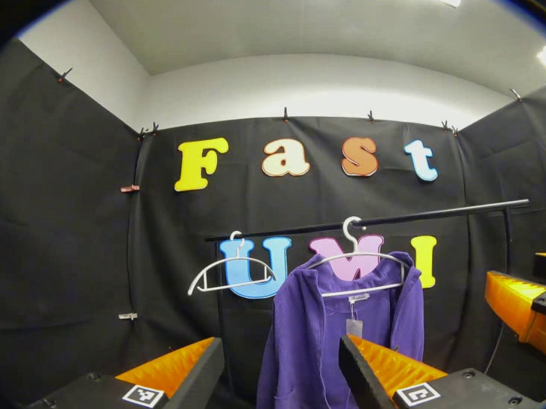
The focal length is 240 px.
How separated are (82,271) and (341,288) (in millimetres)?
1008

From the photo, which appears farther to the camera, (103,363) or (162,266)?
(162,266)

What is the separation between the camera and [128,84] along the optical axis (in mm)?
1612

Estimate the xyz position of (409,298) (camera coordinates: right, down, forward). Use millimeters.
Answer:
(345, 259, 483)

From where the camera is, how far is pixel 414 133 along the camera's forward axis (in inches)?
48.44

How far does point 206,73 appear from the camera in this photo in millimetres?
1855

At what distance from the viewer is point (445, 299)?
95.6 cm

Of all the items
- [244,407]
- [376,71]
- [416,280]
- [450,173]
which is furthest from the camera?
[376,71]

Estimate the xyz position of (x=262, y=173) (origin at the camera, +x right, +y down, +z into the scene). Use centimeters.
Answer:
(-5.1, -17.7, 119.8)

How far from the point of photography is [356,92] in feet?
5.486

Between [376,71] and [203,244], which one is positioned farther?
[376,71]

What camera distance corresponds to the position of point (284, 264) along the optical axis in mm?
1055

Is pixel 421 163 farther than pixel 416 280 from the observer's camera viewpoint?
Yes

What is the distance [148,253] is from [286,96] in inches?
62.40

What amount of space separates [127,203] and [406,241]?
4.831 feet

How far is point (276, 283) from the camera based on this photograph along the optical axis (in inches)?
40.87

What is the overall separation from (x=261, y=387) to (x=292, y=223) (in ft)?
2.682

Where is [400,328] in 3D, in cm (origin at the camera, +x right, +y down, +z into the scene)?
(32.8, 35.0, 46.7)

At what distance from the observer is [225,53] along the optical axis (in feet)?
5.995

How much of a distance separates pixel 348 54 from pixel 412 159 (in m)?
1.513

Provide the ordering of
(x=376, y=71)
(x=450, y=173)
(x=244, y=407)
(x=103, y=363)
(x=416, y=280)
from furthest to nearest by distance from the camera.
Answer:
(x=376, y=71)
(x=450, y=173)
(x=244, y=407)
(x=103, y=363)
(x=416, y=280)

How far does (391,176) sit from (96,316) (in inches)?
65.12

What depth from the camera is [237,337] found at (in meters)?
1.002
